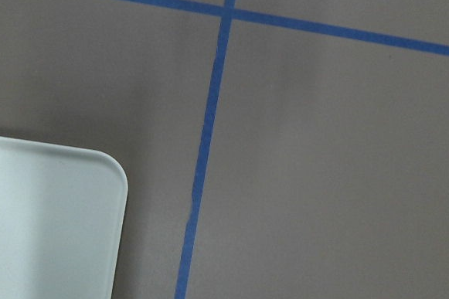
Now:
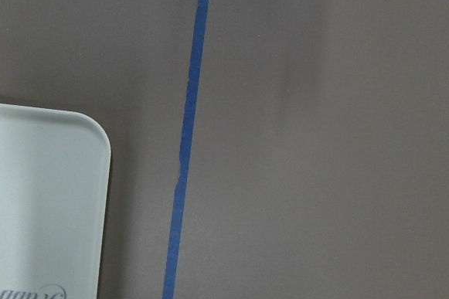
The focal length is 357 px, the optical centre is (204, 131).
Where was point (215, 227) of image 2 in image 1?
[221, 264]
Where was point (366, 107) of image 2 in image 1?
[368, 156]
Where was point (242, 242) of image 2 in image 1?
[247, 279]
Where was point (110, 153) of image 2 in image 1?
[127, 189]
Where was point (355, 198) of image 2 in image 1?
[356, 242]
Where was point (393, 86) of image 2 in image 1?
[394, 137]
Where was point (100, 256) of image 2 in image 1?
[110, 287]
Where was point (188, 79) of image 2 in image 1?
[203, 123]
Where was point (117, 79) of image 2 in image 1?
[137, 120]
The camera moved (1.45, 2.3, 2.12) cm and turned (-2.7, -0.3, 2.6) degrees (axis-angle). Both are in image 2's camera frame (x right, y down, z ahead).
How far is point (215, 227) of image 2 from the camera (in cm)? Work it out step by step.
Match in image 1: (221, 264)
Lens distortion: small
Without the rotation = (221, 264) rotated by (2.7, 0.3, -2.6) degrees = (228, 244)
Parallax in y = 244 - 227 = 17 px
Pixels from centre = 244 - 131 = 113 px
Depth = (focal length * move down - pixels from centre * move ahead) / parallax = (357 * 2.3 - 113 * 2.12) / 17 = (821.1 - 239.56) / 17 = 581.54 / 17 = 34.2 cm
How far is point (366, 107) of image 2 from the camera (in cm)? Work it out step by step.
Match in image 1: (368, 156)
Lens distortion: small
Without the rotation = (368, 156) rotated by (2.7, 0.3, -2.6) degrees = (371, 132)
Parallax in y = 132 - 107 = 25 px
Pixels from centre = 132 - 131 = 1 px
Depth = (focal length * move down - pixels from centre * move ahead) / parallax = (357 * 2.3 - 1 * 2.12) / 25 = (821.1 - 2.12) / 25 = 818.98 / 25 = 32.8 cm
